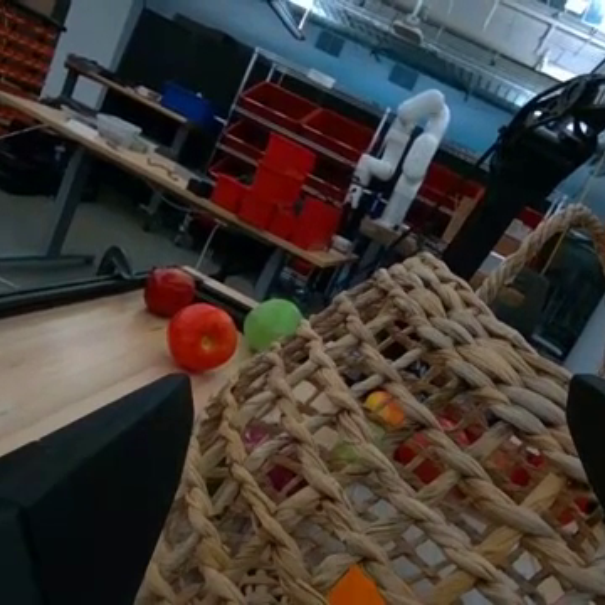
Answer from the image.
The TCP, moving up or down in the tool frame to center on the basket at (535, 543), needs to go 0.052 m down.
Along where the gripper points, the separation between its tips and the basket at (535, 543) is 0.017 m.
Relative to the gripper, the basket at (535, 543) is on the right.
